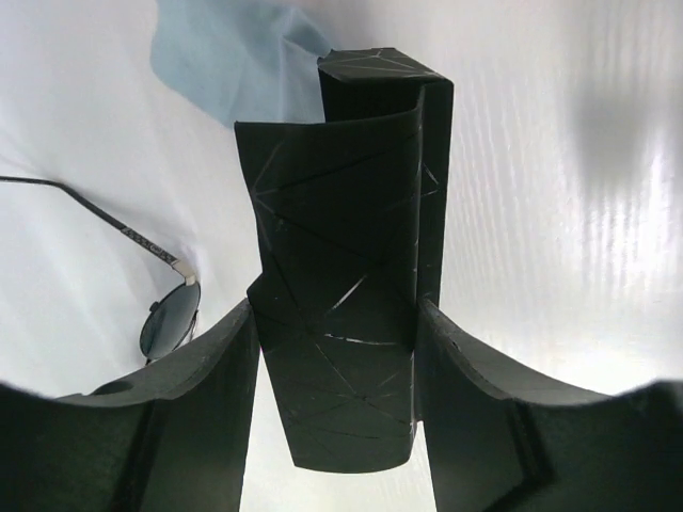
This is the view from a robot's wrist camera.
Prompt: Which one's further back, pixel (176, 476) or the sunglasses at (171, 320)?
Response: The sunglasses at (171, 320)

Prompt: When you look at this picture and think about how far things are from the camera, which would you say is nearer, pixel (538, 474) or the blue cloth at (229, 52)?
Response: Pixel (538, 474)

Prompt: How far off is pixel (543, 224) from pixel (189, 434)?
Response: 19.4 centimeters

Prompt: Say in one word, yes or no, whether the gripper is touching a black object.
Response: Yes

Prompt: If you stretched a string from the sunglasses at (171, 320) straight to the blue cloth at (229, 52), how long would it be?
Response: 15.8 centimeters

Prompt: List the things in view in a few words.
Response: Black case, sunglasses, blue cloth, white surface, gripper fingers

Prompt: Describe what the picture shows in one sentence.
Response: Two dark gripper fingers hold a creased black folding case above a white surface, with sunglasses and a pale blue cloth nearby.

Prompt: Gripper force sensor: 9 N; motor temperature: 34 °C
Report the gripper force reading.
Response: The gripper force reading is 9 N.

